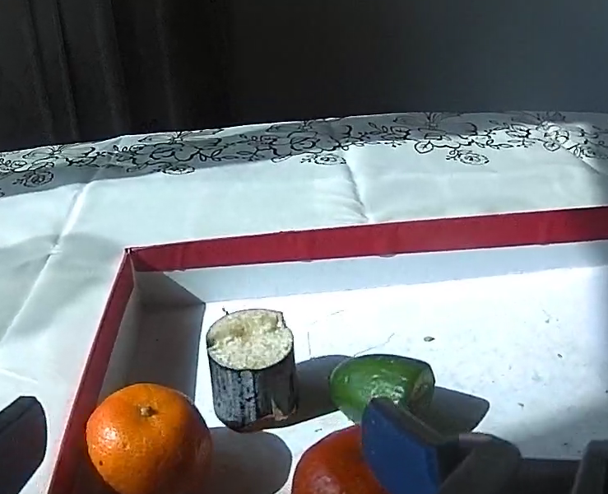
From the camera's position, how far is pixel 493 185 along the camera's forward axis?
1.418ft

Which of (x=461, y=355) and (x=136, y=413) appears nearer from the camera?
(x=136, y=413)

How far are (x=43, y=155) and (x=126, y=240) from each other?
23.3 centimetres

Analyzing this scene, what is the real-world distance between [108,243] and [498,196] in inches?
10.47

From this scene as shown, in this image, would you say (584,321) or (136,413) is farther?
(584,321)

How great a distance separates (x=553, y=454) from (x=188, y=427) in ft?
0.45

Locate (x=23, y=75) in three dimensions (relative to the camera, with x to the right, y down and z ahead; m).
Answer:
(-0.368, -0.234, 0.736)

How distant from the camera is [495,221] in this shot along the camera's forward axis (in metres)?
0.31

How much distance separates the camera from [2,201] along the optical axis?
1.413 ft

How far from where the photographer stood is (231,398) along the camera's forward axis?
224mm

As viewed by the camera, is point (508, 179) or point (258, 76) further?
point (258, 76)

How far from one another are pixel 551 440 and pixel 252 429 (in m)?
0.12

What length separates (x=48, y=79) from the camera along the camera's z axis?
0.79 metres

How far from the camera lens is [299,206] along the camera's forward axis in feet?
1.33

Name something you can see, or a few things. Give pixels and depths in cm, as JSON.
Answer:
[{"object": "red tray", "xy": [387, 236], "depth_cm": 30.7}]

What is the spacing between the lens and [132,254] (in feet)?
0.96

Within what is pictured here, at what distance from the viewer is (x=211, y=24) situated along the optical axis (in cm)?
121.7

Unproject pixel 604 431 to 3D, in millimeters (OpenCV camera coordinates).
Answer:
(125, 73, 220)
